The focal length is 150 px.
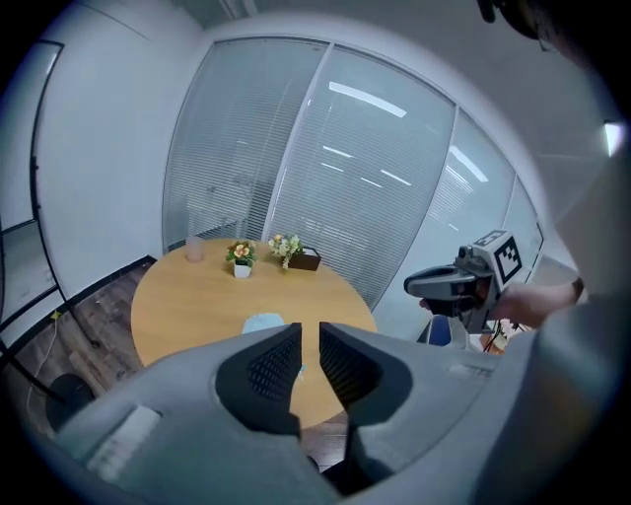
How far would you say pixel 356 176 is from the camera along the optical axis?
987 mm

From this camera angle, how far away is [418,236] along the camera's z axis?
1.11m

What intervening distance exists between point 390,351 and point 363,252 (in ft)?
3.86

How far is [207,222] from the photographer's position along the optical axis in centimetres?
115.8

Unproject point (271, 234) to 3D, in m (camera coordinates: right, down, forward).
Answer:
(-0.343, -0.132, 1.160)

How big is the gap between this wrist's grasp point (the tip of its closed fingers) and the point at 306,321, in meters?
0.47

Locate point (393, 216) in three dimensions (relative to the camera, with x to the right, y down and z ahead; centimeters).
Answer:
(62.4, -26.9, 107.4)

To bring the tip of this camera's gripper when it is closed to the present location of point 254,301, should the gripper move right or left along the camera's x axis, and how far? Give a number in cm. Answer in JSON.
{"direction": "left", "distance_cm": 23.5}

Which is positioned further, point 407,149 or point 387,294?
point 387,294

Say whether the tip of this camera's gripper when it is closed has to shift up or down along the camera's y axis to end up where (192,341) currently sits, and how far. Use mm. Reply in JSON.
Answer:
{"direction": "down", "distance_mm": 193}

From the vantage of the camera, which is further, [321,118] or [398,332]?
[398,332]

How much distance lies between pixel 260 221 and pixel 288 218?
0.744 feet

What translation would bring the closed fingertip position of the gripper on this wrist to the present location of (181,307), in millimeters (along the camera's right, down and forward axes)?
(-438, 131, 260)

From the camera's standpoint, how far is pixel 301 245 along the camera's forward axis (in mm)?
841

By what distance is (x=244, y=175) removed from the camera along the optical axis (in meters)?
1.01

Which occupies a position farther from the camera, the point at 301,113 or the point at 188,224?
the point at 188,224

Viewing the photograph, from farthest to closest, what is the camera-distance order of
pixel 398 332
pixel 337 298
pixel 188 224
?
pixel 398 332
pixel 188 224
pixel 337 298

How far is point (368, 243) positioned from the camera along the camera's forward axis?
1.15 m

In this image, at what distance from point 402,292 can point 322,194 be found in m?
1.17

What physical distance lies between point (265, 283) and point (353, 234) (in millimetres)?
766

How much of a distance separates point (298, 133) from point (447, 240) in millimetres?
1554

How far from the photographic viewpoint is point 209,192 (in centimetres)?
106.7

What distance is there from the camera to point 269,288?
633 mm

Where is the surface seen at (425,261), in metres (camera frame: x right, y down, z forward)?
(1.026, 0.104, 1.188)

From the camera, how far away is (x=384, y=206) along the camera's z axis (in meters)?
1.05

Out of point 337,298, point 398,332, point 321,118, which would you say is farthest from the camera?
point 398,332

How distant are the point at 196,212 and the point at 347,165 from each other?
134.7cm
